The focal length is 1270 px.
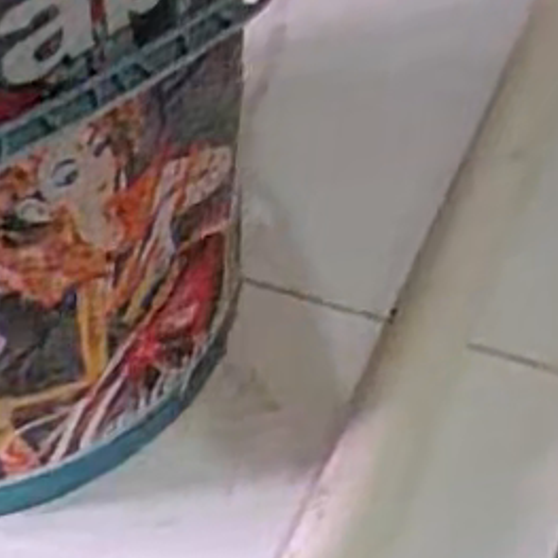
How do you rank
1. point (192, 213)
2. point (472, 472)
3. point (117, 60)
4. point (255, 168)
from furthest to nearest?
1. point (255, 168)
2. point (472, 472)
3. point (192, 213)
4. point (117, 60)

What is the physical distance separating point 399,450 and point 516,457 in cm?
4.8

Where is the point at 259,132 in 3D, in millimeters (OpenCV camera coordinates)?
(-10, -74, 644)

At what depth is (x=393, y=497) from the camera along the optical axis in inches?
19.09

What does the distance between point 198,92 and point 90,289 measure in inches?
2.95

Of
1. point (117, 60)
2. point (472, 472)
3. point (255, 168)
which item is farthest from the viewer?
point (255, 168)

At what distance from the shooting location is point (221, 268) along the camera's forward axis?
0.514m

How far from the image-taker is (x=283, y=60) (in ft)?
2.305

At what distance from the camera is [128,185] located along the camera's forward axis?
15.93 inches

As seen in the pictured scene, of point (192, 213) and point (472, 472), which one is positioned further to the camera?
point (472, 472)

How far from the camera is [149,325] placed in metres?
0.464

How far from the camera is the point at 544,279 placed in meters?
0.578

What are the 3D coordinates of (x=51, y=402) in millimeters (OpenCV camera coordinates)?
(-82, 44, 452)

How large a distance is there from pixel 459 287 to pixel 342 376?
0.076 meters

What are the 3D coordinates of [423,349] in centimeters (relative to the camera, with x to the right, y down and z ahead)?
(6.2, 3.0, 54.9)

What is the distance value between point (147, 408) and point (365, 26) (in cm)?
31.6

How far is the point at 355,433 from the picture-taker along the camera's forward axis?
503mm

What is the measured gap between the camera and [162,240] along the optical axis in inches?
17.41

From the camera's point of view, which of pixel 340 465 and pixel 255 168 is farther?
pixel 255 168

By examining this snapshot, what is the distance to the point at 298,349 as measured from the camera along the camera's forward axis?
0.549 metres

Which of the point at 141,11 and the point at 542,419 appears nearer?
the point at 141,11

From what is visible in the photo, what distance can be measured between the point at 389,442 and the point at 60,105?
0.215 metres

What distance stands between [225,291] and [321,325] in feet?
0.171
